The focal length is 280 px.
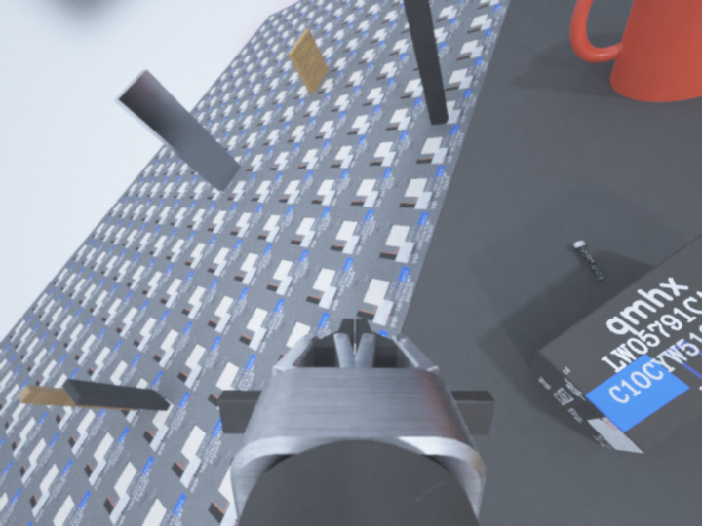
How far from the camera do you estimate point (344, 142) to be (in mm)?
1908

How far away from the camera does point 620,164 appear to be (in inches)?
8.26

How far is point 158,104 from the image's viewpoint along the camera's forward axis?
1.846m

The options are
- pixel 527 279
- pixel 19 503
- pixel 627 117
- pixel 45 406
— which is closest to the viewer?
pixel 527 279

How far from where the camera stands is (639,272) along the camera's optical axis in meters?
0.173

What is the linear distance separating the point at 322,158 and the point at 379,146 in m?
0.432

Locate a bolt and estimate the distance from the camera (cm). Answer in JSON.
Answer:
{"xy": [588, 258], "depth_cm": 18.4}

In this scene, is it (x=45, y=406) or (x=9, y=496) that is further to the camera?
(x=45, y=406)

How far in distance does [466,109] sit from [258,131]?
6.121ft

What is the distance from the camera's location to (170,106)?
1903 mm

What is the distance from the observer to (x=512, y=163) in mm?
251

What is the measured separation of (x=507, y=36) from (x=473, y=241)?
29.7 centimetres

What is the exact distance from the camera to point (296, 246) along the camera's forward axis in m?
1.602

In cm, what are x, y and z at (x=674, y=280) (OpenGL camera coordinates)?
(14.3, -0.8, -12.3)

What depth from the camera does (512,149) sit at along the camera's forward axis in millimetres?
258

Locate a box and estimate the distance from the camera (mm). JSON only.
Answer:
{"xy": [634, 357], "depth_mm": 116}

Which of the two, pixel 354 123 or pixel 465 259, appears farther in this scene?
pixel 354 123

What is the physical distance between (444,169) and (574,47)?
1247 mm

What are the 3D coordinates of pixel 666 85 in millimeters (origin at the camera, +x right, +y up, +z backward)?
(238, 134, -210)
